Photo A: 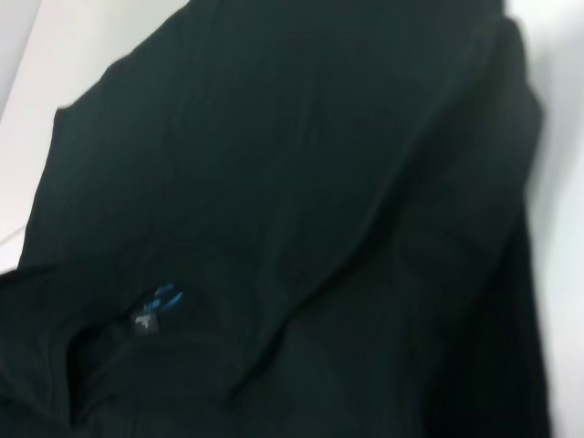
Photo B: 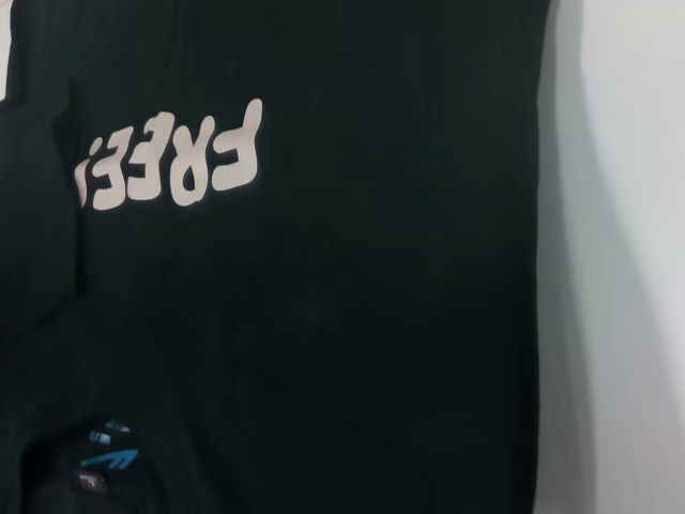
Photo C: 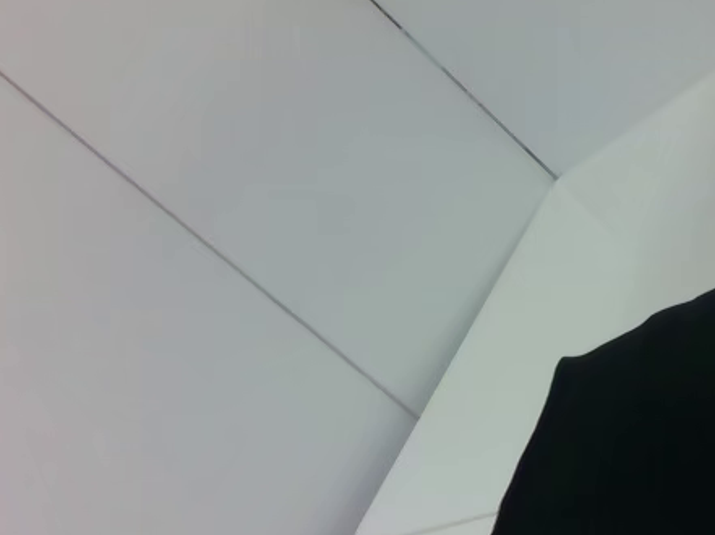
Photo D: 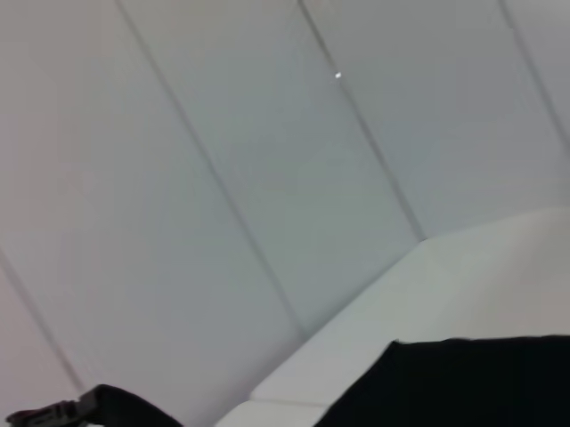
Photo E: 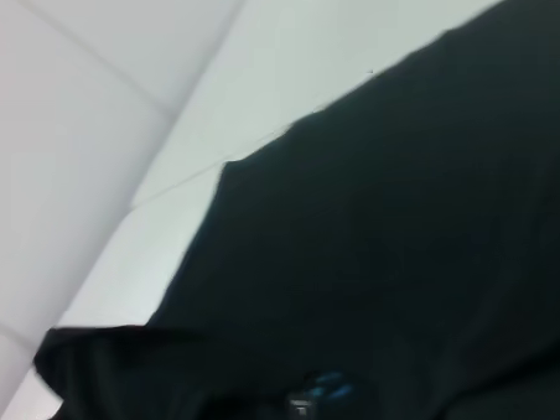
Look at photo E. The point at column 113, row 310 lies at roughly 79.4cm from the camera.
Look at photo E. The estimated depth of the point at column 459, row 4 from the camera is 56.0cm.
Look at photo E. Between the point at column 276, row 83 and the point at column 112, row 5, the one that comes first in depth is the point at column 276, row 83.
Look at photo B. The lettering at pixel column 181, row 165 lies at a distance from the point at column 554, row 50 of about 21.2cm.
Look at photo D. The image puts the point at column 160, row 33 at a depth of 102.4cm.
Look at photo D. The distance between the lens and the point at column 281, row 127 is 112.5cm.
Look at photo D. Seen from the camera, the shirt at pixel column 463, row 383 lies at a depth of 61.7cm.
